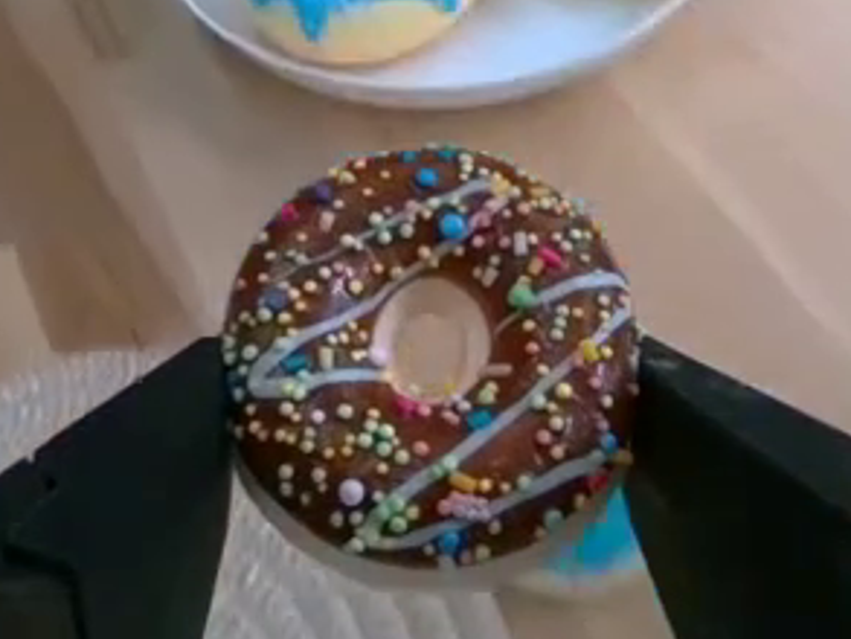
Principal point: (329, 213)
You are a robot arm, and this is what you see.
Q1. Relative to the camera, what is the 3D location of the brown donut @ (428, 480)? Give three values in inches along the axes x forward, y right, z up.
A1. 3.5, 0.3, -1.0

